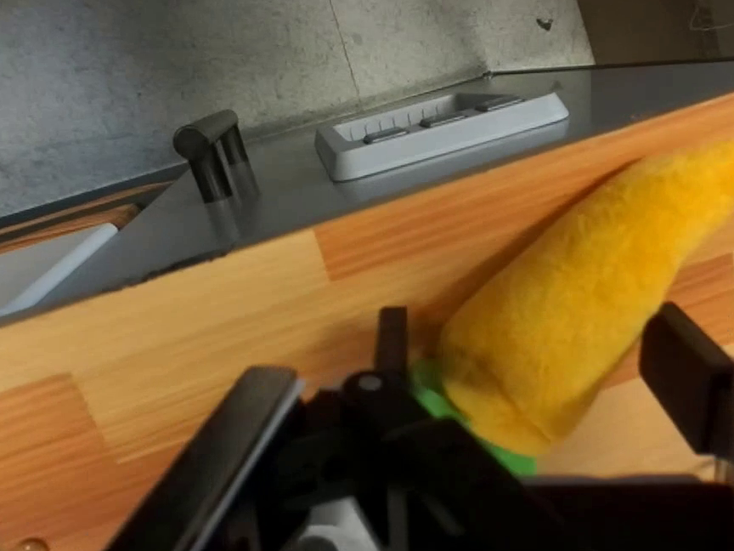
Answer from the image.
How far into the scene is the spot at <188, 549>, counting from the camera, in meters? Round it. Use a full sentence.
Looking through the camera, the spot at <188, 549> is about 0.08 m away.

Tell me if the spot at <575, 355> is farther away than the spot at <534, 502>.
yes

Who's closer to the camera, the spot at <303, 36> or the spot at <146, 315>? Use a full sentence.
Weighing the spot at <303, 36> against the spot at <146, 315> for camera distance, the nearer is the spot at <146, 315>.

